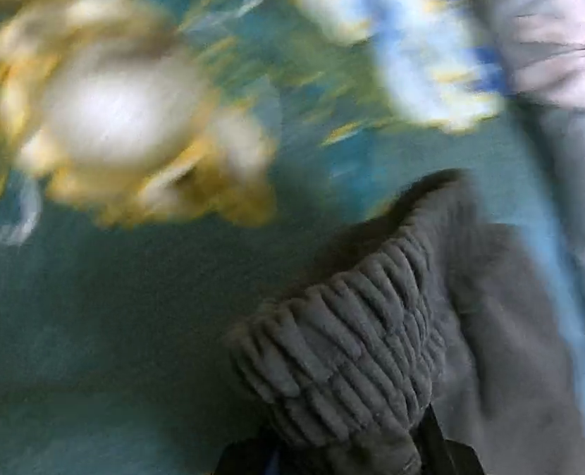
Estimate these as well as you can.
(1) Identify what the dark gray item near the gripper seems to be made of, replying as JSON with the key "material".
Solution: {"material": "fabric"}
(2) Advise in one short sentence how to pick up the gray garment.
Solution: Pinch a raised fold of it firmly and lift slowly, without catching the cloth underneath.
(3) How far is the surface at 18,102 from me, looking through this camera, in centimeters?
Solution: The surface at 18,102 sits about 13.8 cm away.
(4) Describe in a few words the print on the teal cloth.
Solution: Yellow, white and blue flowers
